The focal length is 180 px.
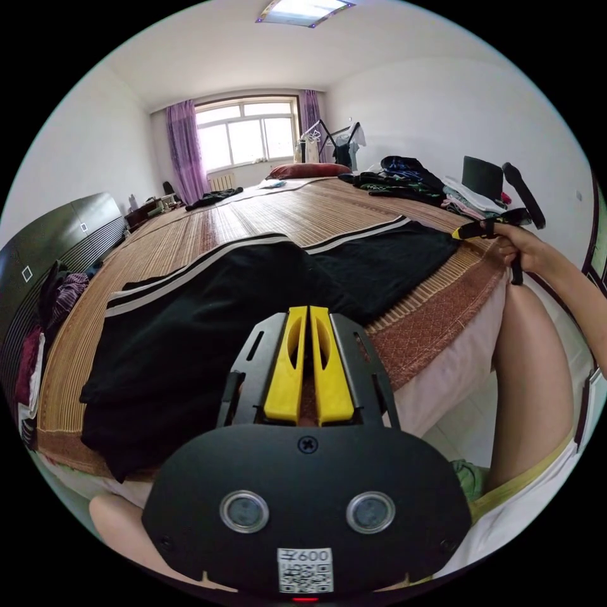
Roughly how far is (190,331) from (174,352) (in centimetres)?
3.5

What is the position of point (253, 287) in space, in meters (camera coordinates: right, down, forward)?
(-0.081, -0.035, 0.256)

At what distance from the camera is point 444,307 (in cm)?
26.3

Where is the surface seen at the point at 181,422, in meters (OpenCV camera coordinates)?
(-0.141, 0.123, 0.145)

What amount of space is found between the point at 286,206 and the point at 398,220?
0.549 metres

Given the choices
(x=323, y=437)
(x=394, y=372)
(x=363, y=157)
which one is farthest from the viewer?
(x=363, y=157)

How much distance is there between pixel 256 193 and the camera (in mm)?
1251

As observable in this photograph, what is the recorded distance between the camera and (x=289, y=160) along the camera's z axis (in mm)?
4280

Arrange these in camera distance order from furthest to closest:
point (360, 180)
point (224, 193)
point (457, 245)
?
1. point (224, 193)
2. point (360, 180)
3. point (457, 245)

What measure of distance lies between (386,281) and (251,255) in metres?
0.252

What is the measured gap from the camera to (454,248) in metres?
0.396

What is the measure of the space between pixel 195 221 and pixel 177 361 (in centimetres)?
103.0

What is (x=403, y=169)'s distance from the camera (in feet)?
2.910

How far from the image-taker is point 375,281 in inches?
12.77

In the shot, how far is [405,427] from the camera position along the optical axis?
179 mm

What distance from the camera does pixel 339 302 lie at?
0.856 ft

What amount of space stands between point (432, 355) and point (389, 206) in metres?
0.733

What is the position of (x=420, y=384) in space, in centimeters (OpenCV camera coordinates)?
(14.9, 9.6, 19.5)

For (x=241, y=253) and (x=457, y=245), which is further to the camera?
(x=457, y=245)

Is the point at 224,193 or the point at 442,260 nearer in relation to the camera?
the point at 442,260

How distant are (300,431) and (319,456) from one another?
0.011 metres

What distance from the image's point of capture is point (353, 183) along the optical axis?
3.488 feet

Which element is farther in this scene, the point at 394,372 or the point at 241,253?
the point at 241,253
